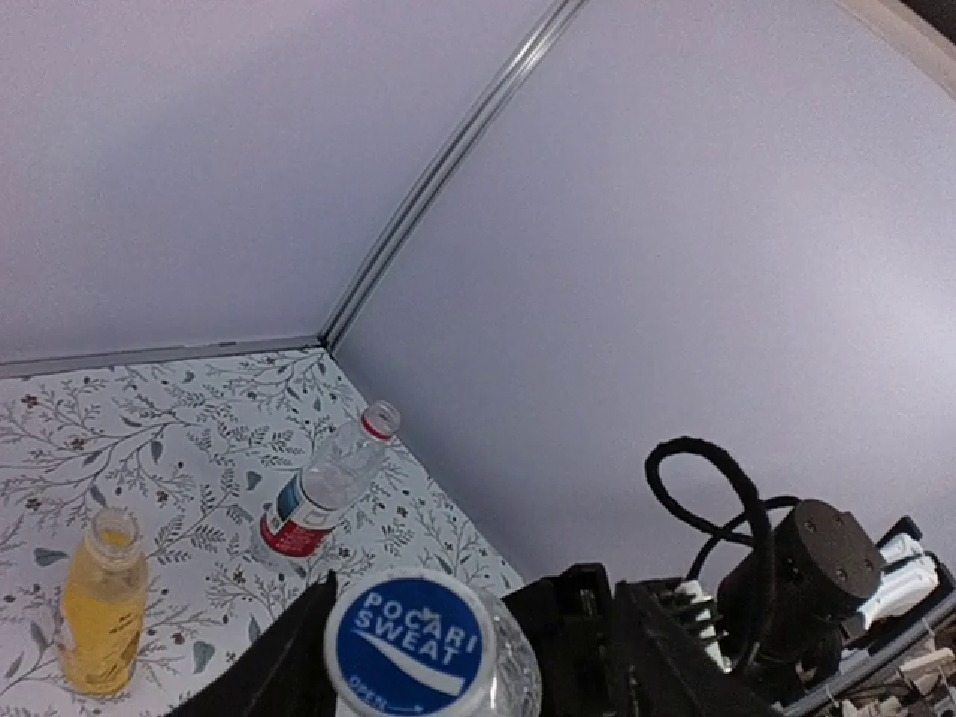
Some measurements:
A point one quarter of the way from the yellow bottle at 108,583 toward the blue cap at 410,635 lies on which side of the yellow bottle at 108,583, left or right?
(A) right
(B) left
A
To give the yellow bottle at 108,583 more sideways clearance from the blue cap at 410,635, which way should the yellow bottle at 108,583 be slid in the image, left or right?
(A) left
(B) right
A
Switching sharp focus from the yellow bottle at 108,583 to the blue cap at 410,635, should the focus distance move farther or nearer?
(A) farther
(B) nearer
B
